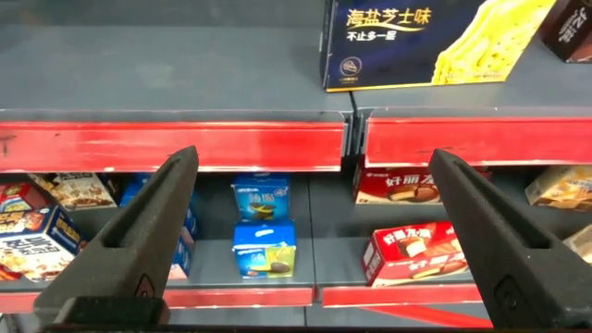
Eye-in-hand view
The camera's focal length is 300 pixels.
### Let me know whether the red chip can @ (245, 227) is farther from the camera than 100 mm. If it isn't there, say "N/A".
N/A

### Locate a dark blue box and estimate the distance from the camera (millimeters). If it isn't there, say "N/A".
(430, 42), 216 mm

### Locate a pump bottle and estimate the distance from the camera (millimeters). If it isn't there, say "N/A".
N/A

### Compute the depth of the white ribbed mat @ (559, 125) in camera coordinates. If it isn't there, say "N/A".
N/A

